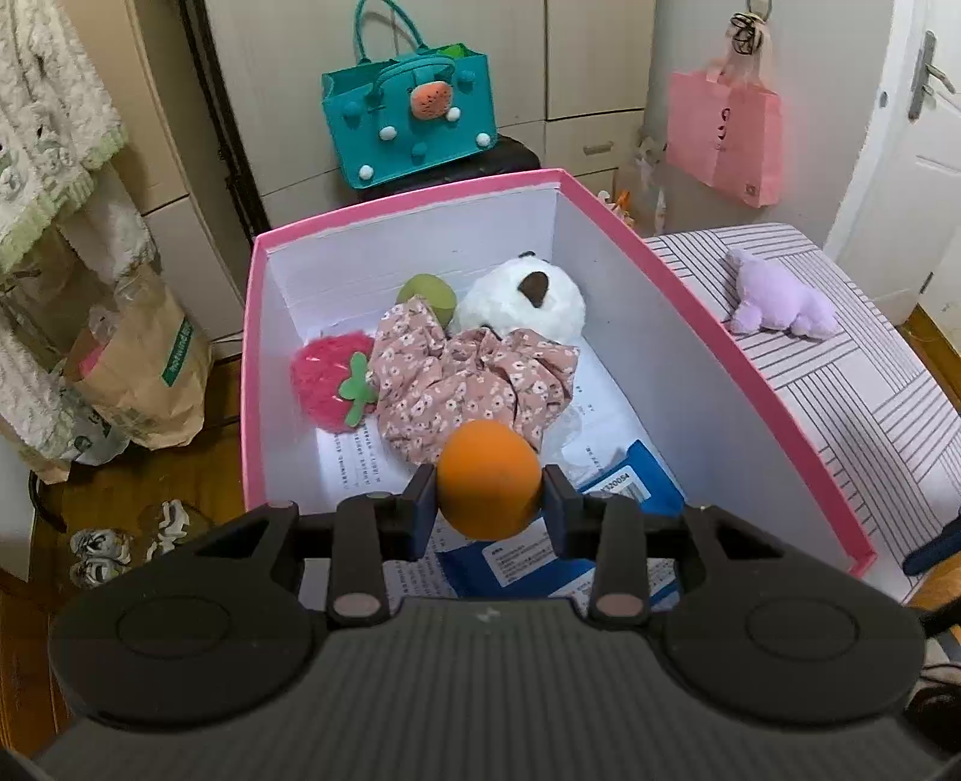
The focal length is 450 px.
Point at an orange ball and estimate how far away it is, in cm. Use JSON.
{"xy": [488, 479], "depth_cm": 14.1}
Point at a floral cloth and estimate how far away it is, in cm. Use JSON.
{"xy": [465, 379], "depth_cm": 19.6}
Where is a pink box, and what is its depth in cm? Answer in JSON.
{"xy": [709, 333], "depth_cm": 18.9}
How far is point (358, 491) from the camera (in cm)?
24.9
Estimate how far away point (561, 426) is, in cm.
27.2
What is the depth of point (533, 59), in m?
0.853
